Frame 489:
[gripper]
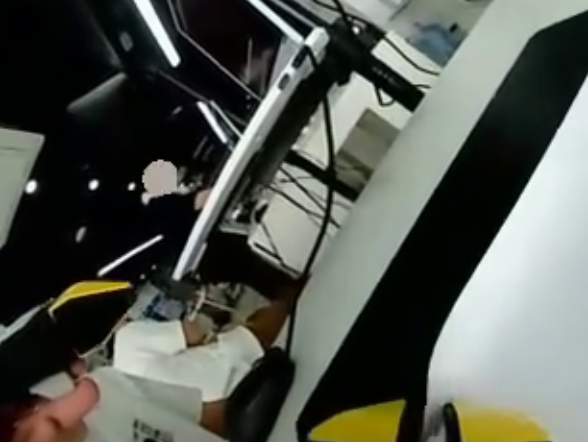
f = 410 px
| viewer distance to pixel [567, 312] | 93 mm |
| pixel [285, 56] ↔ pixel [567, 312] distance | 369 mm |
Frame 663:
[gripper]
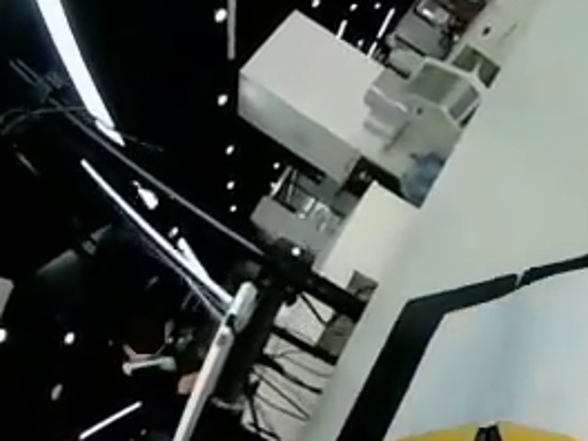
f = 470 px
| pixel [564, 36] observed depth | 394 mm |
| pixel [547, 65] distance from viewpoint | 393 mm |
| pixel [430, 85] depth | 3116 mm |
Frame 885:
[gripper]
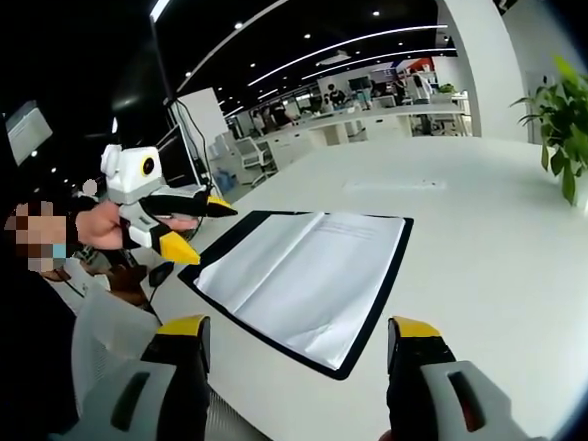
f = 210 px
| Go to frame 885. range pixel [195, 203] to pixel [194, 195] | 16 mm |
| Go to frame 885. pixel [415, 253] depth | 292 mm |
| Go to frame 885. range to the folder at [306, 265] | 348 mm |
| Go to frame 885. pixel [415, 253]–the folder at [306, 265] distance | 182 mm |
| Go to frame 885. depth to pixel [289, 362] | 212 mm |
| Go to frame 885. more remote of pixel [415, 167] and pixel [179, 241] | pixel [415, 167] |
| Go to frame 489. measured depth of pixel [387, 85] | 521 mm |
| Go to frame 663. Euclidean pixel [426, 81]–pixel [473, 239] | 3088 mm |
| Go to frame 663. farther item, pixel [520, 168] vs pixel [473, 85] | pixel [473, 85] |
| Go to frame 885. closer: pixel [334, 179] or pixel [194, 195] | pixel [194, 195] |
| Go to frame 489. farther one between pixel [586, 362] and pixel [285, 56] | pixel [285, 56] |
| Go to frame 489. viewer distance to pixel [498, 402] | 100 mm |
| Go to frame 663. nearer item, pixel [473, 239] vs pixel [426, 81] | pixel [473, 239] |
